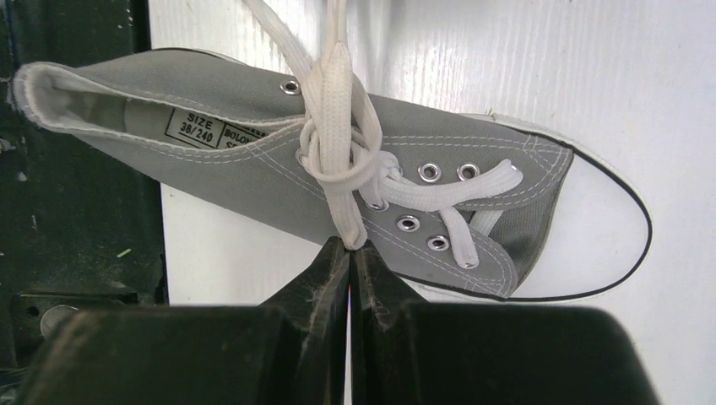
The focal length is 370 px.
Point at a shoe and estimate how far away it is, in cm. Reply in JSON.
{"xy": [237, 131], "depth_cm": 14.2}
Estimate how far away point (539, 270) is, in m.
0.156
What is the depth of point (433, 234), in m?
0.149
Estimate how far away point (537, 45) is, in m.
0.178
